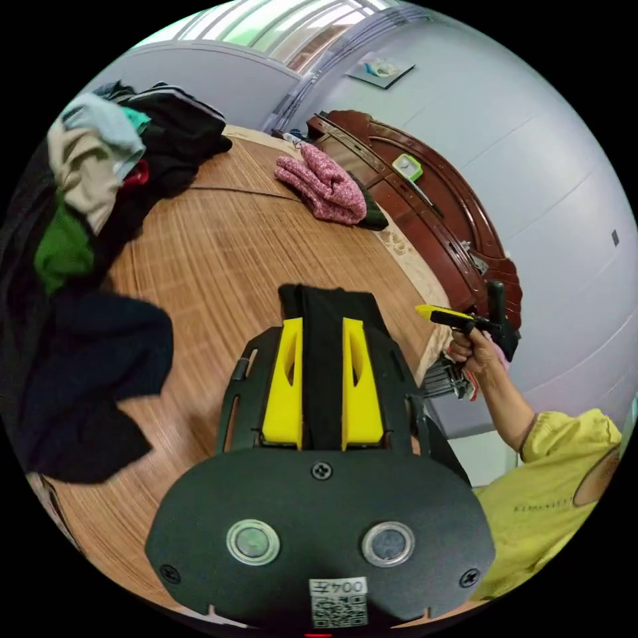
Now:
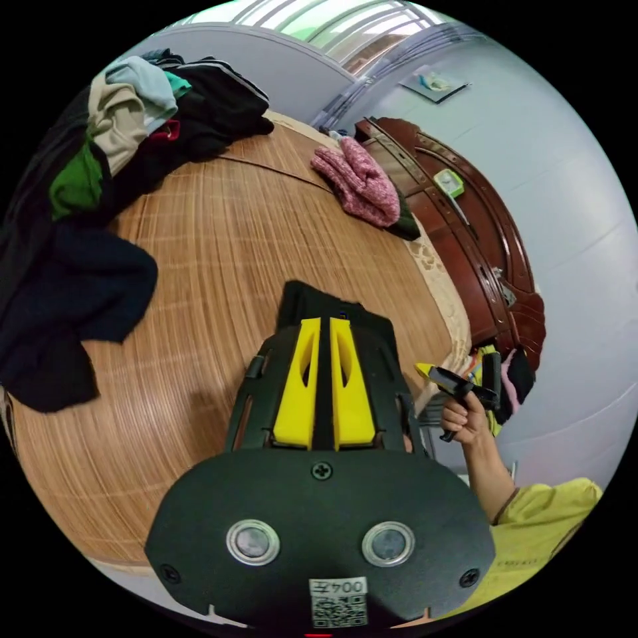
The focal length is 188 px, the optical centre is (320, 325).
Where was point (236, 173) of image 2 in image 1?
[210, 201]
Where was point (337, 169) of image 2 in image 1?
[302, 178]
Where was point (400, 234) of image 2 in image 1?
[369, 226]
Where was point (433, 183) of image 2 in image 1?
[392, 170]
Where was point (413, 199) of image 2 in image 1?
[375, 188]
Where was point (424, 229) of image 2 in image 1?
[390, 217]
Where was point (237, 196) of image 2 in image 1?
[218, 227]
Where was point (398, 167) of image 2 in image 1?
[354, 158]
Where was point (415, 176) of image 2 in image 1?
[373, 166]
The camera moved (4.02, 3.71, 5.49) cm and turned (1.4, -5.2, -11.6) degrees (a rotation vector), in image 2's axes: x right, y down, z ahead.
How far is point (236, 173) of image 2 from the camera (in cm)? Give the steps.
Same point in image 1: (210, 201)
Lens distortion: too large to triangulate
Estimated depth: about 41.8 cm
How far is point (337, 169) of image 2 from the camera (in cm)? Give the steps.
Same point in image 1: (302, 178)
Lens distortion: too large to triangulate
Estimated depth: about 62.8 cm
